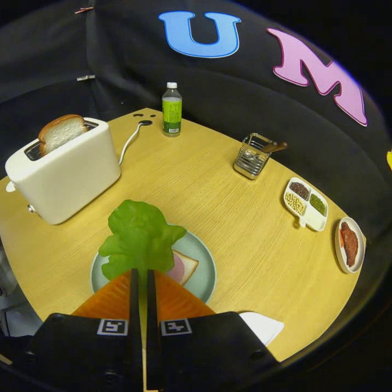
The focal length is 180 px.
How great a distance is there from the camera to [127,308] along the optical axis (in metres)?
0.08

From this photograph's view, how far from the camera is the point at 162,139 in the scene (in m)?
0.55

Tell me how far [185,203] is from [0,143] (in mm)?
917

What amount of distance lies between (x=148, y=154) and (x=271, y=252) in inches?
16.58

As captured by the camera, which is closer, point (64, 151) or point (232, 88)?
point (64, 151)

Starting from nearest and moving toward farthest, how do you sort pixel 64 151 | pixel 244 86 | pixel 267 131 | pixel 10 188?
pixel 64 151 → pixel 10 188 → pixel 244 86 → pixel 267 131

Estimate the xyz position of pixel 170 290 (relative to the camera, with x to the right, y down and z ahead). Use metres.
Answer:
(-0.013, 0.076, 0.108)

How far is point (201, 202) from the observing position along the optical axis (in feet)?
1.28

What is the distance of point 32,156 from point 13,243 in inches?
9.24

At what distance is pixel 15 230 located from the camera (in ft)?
0.79

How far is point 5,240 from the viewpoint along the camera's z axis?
21.4cm

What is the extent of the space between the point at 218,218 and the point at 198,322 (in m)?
0.30

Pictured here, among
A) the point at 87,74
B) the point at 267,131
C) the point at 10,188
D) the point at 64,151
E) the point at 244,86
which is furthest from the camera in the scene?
the point at 87,74

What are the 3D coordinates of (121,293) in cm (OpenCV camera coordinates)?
(-4.4, 7.4, 9.4)

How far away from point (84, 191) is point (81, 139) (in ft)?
0.40

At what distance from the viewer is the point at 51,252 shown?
24.0cm

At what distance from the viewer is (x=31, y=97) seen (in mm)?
441

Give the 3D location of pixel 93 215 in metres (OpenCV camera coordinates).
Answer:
(-0.207, 0.045, 0.317)

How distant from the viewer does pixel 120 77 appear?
2.213ft

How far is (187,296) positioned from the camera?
0.10 metres

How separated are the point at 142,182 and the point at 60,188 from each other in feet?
0.63

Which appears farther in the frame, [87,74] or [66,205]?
[87,74]

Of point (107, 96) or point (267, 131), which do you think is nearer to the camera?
point (267, 131)
